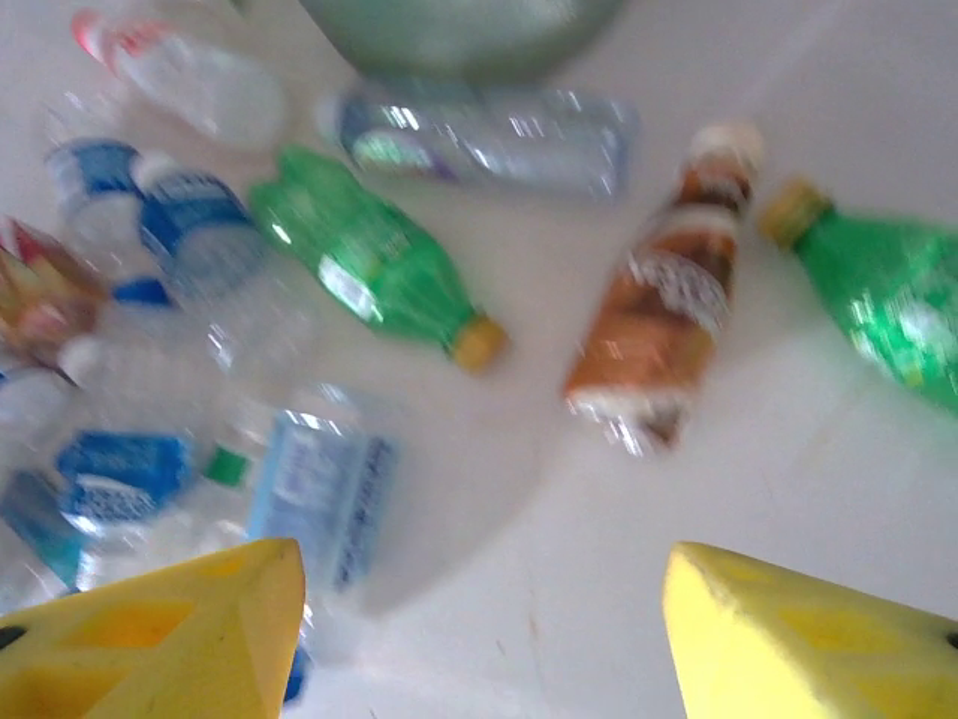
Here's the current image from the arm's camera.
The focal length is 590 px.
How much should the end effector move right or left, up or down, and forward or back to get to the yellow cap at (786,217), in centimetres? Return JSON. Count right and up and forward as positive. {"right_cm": 13.5, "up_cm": 1.2, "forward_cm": 19.3}
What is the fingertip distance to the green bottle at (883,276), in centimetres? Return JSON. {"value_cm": 22.5}
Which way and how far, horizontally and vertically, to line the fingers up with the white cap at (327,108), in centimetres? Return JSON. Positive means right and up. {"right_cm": -9.0, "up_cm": 5.0}
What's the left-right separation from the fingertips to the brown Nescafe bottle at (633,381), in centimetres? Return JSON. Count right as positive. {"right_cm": 6.2}
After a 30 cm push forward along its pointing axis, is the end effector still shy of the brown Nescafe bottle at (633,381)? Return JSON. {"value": false}
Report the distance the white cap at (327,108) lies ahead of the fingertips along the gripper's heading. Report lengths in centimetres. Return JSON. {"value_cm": 29.6}
